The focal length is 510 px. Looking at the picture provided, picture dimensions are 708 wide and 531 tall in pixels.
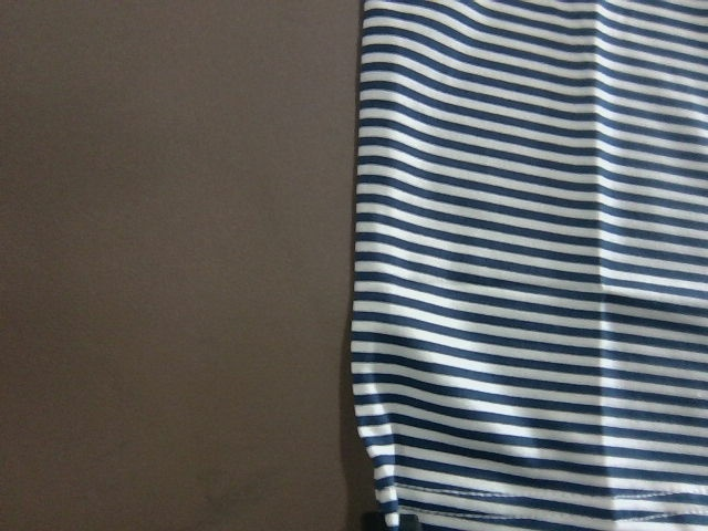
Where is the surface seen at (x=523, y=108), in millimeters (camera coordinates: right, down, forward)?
(62, -59, 189)

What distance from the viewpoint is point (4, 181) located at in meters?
0.159

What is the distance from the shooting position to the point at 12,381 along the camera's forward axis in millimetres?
153

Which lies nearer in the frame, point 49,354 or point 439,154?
point 49,354

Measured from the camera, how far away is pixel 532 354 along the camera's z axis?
6.93 inches

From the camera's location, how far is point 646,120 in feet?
0.645

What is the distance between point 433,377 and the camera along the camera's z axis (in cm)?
16.7

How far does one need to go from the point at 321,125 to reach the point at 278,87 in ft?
0.062

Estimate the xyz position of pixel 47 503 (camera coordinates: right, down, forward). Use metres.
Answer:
(-0.090, 0.069, 0.150)

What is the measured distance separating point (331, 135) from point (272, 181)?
2.6 centimetres

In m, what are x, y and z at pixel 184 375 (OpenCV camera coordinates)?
(-0.053, 0.033, 0.159)

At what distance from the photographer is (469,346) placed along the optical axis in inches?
6.79

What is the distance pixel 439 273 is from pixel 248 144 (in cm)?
7.7

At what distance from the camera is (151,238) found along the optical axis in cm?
16.2

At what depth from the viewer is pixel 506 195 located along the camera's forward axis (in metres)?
0.183

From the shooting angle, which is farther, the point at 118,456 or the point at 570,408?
the point at 570,408

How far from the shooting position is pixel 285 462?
159 millimetres

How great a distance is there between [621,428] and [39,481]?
186mm

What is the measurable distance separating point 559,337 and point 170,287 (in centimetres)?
13.1

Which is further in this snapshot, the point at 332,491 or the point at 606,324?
the point at 606,324
